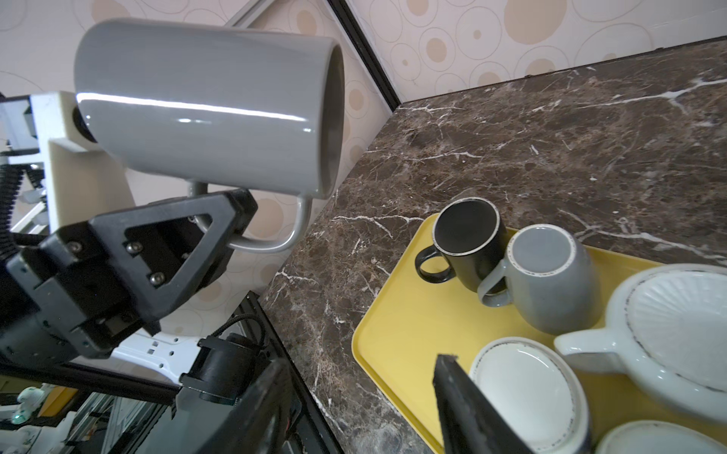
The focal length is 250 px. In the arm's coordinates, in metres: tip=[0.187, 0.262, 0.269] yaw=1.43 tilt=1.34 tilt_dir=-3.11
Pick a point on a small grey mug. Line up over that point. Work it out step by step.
Small grey mug: pixel (551, 275)
Going straight down, the gripper lands: below the image
Error right in the image: about 0.089 m
Error up in the image: about 0.092 m
Image right, in the arm's axes = (cos(yaw), sin(yaw)) = (cos(1.43), sin(1.43)) = (0.140, 0.990)
Image up, in the arm's axes = (-sin(yaw), cos(yaw)) = (-0.990, 0.140)
Move = error right * image right + error up * image up = 0.089 * (0.140, 0.990) + 0.092 * (-0.990, 0.140) = (-0.079, 0.101) m
Target = tip + move = (0.187, 0.262) + (-0.079, 0.101) = (0.108, 0.363) m
Length of the move = sqrt((-0.079)^2 + 0.101^2) = 0.128 m
Lined up before the move (within 0.02 m)? 0.128 >= 0.02, so no
